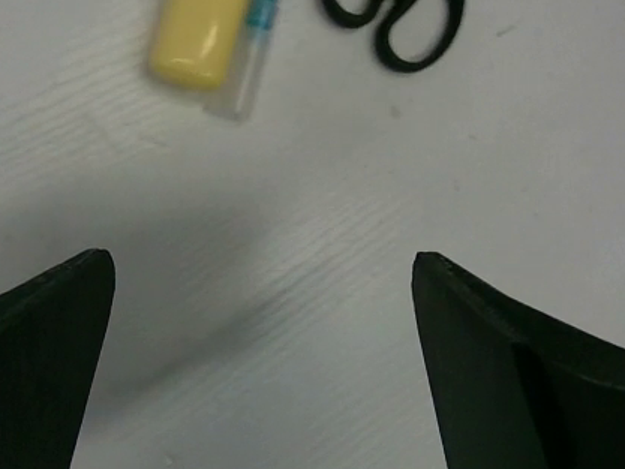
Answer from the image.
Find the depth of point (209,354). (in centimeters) 19.7 cm
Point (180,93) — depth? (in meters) 0.186 m
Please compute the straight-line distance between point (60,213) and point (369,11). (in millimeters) 126 mm
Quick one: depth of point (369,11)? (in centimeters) 20.7 cm
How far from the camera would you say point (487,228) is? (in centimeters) 23.7 cm
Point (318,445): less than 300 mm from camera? yes
